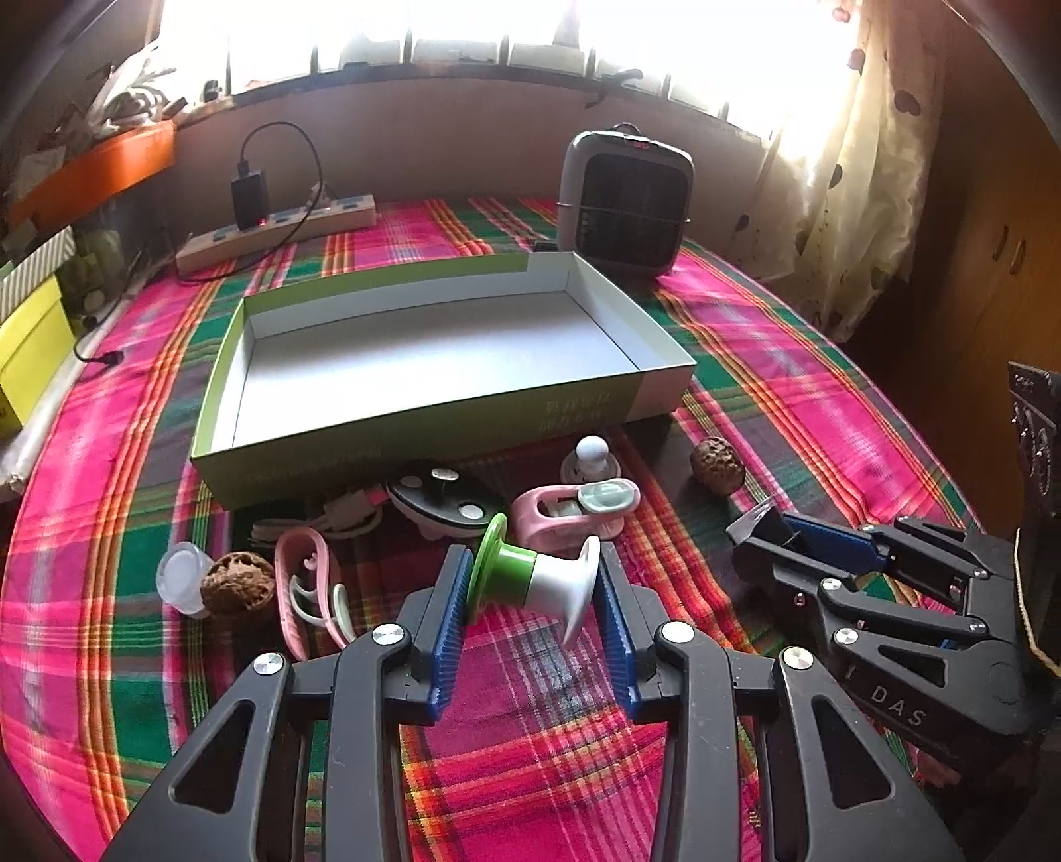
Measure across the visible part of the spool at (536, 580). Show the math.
Physical span: about 3.1 cm
Opposite edges: (473, 564), (591, 595)
Span in pixels = sqrt((591 - 473)^2 + (595 - 564)^2) = 122 px
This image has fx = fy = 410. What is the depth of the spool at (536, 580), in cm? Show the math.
Distance = focal length * physical span / span in pixels = 410 * 3.1 / 122 = 10.4 cm
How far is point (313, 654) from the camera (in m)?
0.118
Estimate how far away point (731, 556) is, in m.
0.166
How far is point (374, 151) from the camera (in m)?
0.439
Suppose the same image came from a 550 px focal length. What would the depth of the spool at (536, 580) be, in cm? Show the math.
Distance = focal length * physical span / span in pixels = 550 * 3.1 / 122 = 14.0 cm
